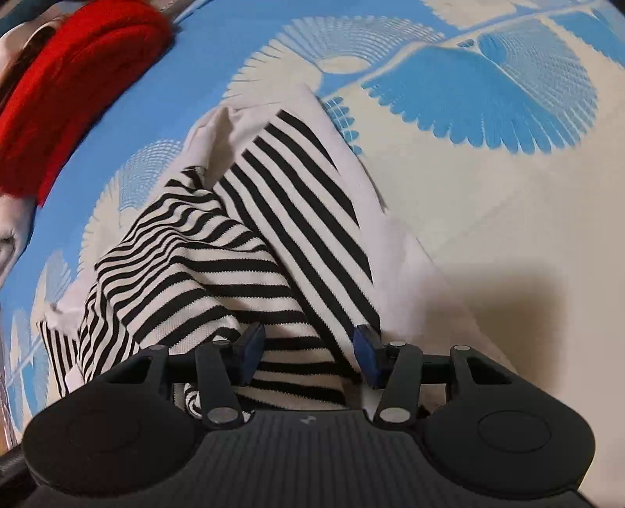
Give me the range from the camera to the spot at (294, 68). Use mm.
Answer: 275 mm, roughly.
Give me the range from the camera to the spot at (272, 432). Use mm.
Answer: 51 mm, roughly.
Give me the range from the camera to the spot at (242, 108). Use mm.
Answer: 287 mm, roughly.
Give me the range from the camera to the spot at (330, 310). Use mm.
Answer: 179 mm, roughly.
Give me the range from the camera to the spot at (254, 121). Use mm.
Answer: 260 mm, roughly.
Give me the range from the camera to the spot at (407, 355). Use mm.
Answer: 90 mm, roughly.
